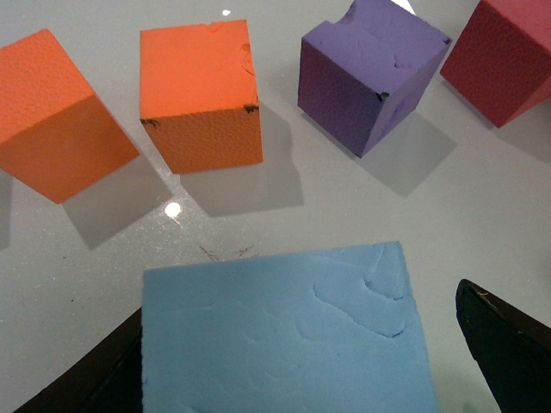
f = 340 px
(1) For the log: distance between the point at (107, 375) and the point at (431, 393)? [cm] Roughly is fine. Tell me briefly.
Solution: Roughly 6 cm.
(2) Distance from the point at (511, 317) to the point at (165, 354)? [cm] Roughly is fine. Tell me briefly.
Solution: About 8 cm, straight-line.
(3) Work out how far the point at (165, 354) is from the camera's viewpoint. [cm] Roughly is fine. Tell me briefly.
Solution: Depth: 7 cm.
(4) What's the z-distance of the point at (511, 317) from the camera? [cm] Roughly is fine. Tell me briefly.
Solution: About 8 cm from the camera.
